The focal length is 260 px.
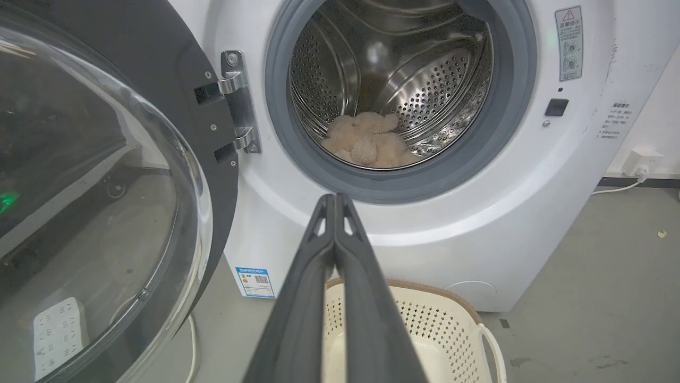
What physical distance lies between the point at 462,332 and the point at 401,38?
64.4 centimetres

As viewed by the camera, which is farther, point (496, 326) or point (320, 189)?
point (496, 326)

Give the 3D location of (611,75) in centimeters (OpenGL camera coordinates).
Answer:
(31.3, 12.4, -27.4)

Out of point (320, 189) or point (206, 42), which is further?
point (320, 189)

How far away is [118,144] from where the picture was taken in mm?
213

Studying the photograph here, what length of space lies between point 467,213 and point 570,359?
419 millimetres

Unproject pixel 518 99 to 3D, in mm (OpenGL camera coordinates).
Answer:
(228, 107, -316)

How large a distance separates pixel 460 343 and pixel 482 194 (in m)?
0.28

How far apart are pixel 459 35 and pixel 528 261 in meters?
0.53

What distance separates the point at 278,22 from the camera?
29.9cm

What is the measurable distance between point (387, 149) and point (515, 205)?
0.27 m

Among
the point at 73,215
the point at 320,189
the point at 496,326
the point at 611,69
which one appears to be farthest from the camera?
the point at 496,326

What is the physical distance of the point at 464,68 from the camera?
658 millimetres

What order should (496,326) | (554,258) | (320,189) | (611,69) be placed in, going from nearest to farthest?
(611,69)
(320,189)
(496,326)
(554,258)

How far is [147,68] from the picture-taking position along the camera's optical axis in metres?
0.23

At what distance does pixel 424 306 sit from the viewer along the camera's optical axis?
0.51m

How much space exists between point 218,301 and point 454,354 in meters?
0.54

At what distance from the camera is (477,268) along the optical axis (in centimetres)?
47.7

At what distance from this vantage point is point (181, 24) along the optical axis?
241 mm

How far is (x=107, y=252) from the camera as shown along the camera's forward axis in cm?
25.4

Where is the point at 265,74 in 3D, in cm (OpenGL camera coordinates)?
(-8.9, 14.2, -33.2)

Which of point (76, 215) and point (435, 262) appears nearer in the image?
point (76, 215)

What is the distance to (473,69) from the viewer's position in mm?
653
